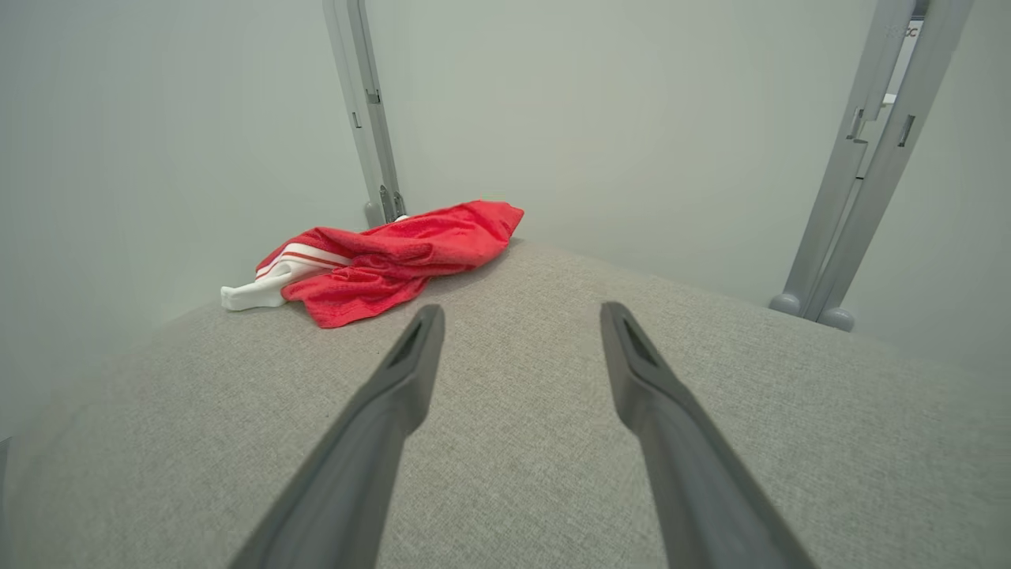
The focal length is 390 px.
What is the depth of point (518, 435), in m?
0.232
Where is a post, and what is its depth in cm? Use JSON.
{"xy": [896, 31], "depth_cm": 39.8}
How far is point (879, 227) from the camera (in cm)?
47.8
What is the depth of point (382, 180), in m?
1.072
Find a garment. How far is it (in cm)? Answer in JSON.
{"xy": [395, 253], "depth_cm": 34.4}
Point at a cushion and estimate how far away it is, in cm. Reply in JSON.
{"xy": [710, 380], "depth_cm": 26.0}
